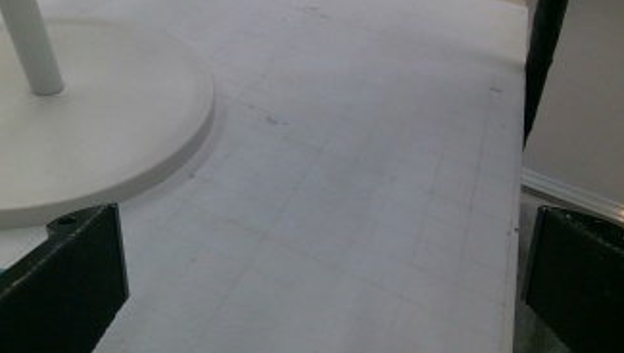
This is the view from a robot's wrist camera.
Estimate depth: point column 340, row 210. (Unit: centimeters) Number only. 23.2
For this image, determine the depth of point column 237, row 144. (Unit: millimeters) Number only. 259
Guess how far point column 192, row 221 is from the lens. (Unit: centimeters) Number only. 20.8
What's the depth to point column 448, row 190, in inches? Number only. 10.1
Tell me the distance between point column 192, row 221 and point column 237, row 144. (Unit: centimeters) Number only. 6.7
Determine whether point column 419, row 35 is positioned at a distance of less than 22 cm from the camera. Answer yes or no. No
